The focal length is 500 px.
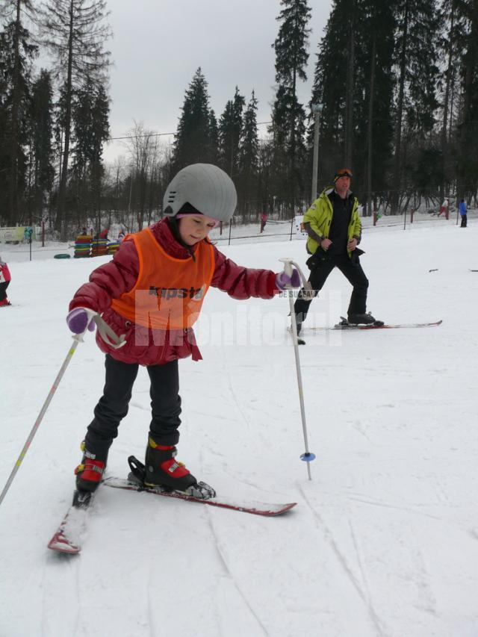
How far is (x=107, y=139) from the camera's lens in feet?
108

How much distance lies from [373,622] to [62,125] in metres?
31.1

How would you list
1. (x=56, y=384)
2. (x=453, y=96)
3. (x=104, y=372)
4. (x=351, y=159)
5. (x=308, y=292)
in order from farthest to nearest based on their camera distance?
(x=453, y=96)
(x=351, y=159)
(x=104, y=372)
(x=308, y=292)
(x=56, y=384)

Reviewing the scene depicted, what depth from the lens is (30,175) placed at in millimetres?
35781

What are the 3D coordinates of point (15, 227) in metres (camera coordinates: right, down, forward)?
(-10.28, -4.19, 22.91)

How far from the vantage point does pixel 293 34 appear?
32.4 m

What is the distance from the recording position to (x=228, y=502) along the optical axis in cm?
243

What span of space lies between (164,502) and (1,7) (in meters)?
29.0

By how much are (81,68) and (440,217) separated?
2101 cm

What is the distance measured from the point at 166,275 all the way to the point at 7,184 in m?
28.5

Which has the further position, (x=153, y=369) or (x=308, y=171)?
(x=308, y=171)

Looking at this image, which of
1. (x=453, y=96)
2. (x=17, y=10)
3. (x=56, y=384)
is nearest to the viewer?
(x=56, y=384)

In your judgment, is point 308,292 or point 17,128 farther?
point 17,128

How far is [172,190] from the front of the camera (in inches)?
90.0

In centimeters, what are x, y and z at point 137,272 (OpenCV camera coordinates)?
(-46, -21, 227)

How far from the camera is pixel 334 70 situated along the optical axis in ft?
103

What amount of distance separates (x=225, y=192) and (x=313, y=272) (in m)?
3.80

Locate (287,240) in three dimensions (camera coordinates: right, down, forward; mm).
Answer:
(2322, -3722, 23656)

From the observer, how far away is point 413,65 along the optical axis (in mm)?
30438

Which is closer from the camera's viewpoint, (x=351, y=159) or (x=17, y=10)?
(x=17, y=10)

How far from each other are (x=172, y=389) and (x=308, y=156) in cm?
3732

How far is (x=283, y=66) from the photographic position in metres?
33.1

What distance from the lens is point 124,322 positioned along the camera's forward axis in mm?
2377
